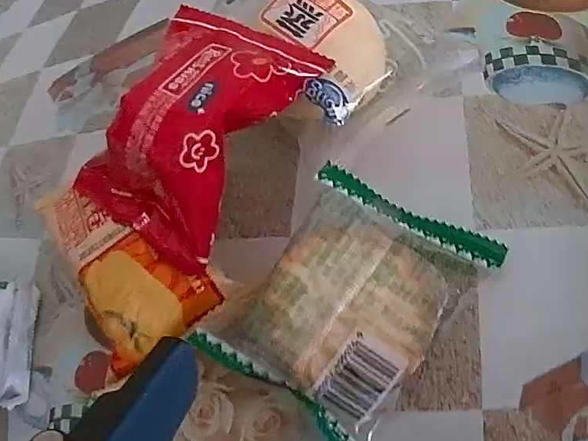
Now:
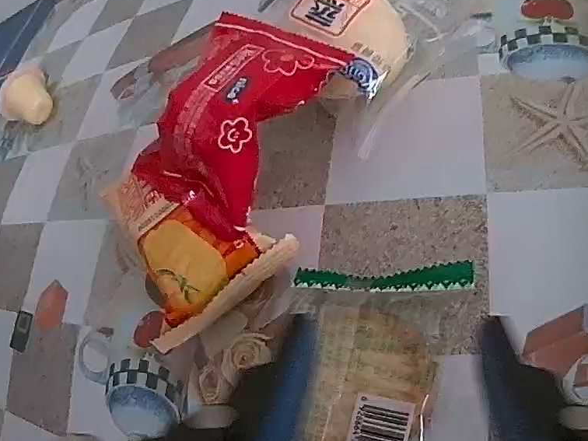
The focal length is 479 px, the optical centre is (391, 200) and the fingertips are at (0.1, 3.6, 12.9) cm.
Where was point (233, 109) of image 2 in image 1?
[198, 119]
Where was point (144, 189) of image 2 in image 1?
[87, 208]
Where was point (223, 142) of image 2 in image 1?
[185, 159]
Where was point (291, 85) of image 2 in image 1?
[264, 93]
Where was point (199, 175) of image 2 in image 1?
[154, 196]
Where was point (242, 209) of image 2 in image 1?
[204, 238]
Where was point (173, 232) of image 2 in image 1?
[121, 266]
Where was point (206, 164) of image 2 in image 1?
[163, 184]
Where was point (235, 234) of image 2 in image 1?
[195, 268]
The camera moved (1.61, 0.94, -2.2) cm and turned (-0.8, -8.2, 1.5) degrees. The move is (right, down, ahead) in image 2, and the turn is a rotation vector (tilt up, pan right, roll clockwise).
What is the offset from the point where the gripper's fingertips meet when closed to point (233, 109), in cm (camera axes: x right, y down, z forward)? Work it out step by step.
In image 1: (198, 119)
Lens distortion: too large to triangulate
Estimated depth ≈ 15.6 cm
Right of the camera ≈ -5.4 cm
Down from the camera ≈ -3.1 cm
From the fingertips = (right, down, depth) − fingertips = (-5.4, -3.1, 15.6) − (0.1, 3.6, 12.9) = (-5.5, -6.7, 2.7) cm
Would closing now pinch that exact spot? no
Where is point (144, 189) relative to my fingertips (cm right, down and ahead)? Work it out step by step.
In image 1: (87, 208)
Lens distortion: too large to triangulate
Estimated depth ≈ 19.0 cm
Right of the camera ≈ -10.8 cm
Down from the camera ≈ -0.5 cm
From the fingertips = (right, down, depth) − fingertips = (-10.8, -0.5, 19.0) − (0.1, 3.6, 12.9) = (-10.9, -4.1, 6.1) cm
Would closing now pinch that exact spot? no
